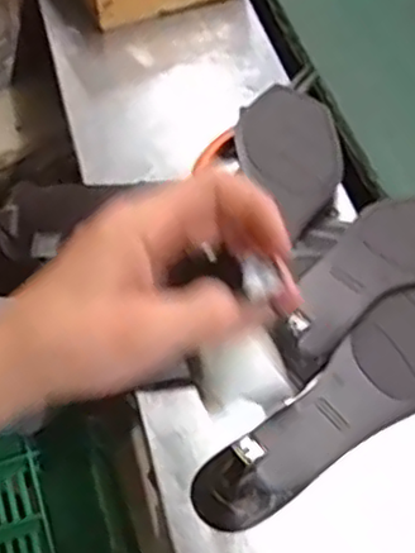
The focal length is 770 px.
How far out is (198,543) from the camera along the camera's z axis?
0.445 m

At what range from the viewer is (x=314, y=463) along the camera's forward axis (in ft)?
1.543

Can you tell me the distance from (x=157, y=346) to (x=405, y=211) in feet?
1.098

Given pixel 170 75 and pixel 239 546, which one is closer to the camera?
pixel 239 546

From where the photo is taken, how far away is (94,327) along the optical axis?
0.967 feet

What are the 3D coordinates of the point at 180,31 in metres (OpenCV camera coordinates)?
(-0.026, -0.225, 0.750)

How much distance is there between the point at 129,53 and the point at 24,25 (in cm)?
19.9

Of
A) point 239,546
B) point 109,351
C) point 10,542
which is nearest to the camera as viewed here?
point 109,351

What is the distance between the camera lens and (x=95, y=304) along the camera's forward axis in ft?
0.965

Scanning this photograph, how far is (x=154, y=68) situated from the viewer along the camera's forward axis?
0.726 m

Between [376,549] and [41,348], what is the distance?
25.3 centimetres

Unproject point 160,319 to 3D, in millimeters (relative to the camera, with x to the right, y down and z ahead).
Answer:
(-18, 17, 298)

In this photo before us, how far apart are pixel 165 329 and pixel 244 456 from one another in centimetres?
15.7

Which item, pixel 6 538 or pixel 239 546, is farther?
pixel 6 538

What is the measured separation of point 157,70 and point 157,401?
35.0cm

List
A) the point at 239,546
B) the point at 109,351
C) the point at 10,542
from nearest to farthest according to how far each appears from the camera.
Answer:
the point at 109,351
the point at 239,546
the point at 10,542

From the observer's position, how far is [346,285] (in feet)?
1.764

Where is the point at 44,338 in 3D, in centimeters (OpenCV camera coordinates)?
(-6.3, 2.4, 29.8)

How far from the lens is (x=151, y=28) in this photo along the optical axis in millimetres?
757

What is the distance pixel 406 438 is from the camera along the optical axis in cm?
48.8

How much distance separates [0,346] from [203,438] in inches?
8.24

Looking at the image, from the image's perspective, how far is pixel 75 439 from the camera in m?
0.802
